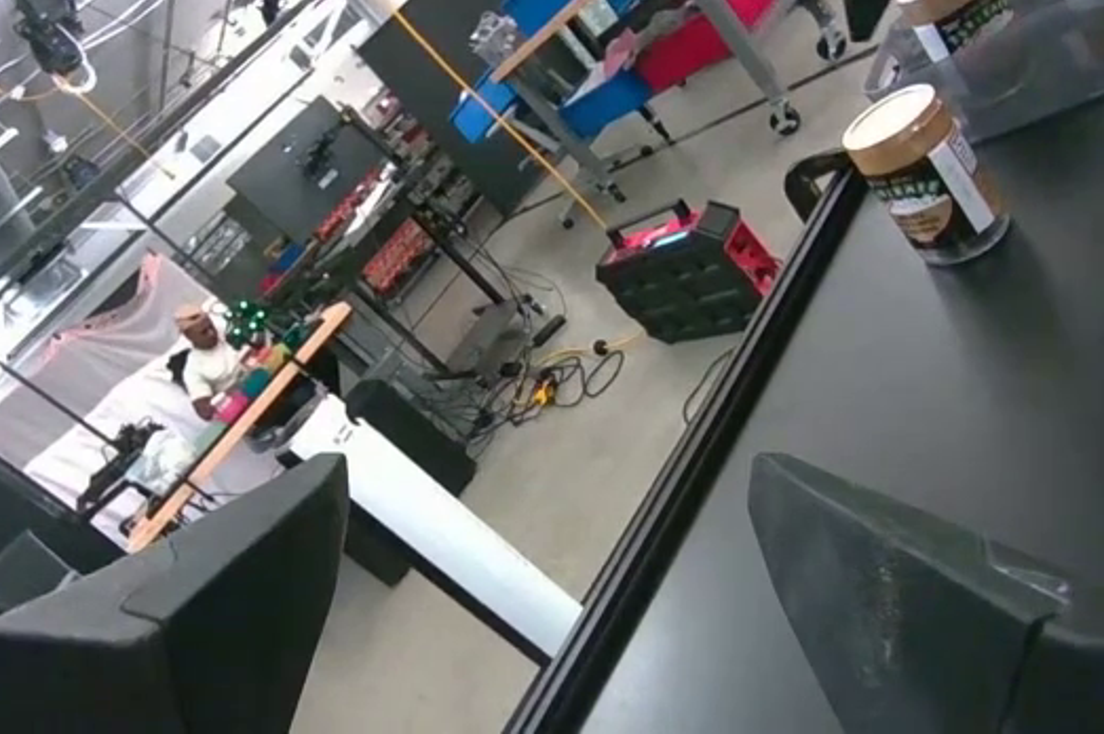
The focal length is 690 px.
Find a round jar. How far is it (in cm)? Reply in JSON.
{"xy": [912, 155], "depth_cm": 42.3}
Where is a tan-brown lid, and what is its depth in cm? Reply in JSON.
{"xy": [936, 5], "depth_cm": 49.5}
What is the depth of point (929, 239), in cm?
46.0
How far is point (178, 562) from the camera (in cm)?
6.8
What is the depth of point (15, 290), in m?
3.442
